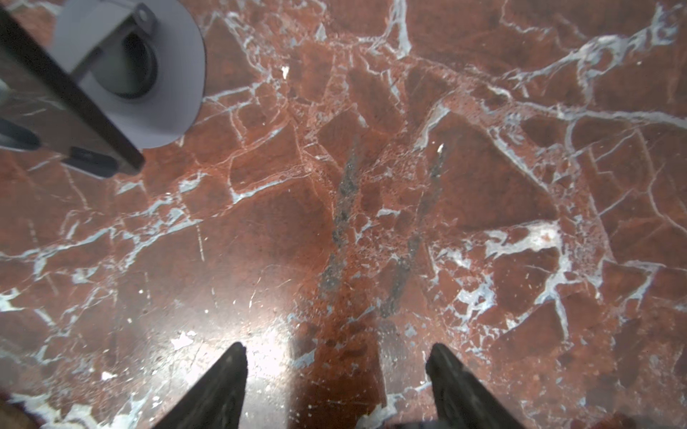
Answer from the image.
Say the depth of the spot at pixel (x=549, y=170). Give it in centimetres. 15.4
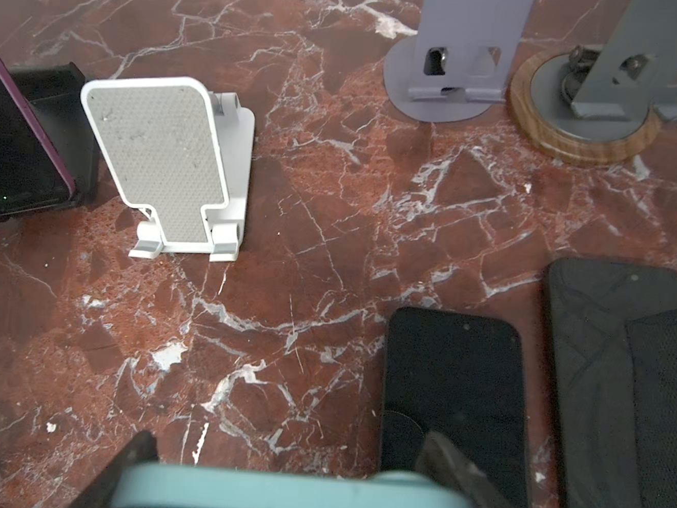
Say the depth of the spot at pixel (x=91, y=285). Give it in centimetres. 21.2
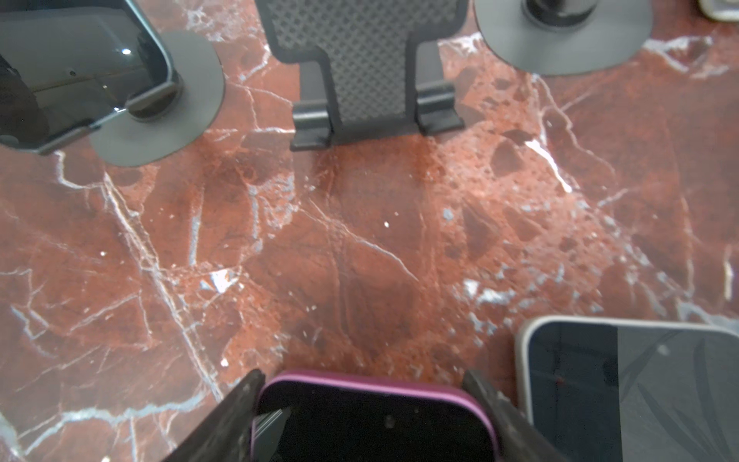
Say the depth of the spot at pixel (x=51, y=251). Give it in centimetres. 13.2
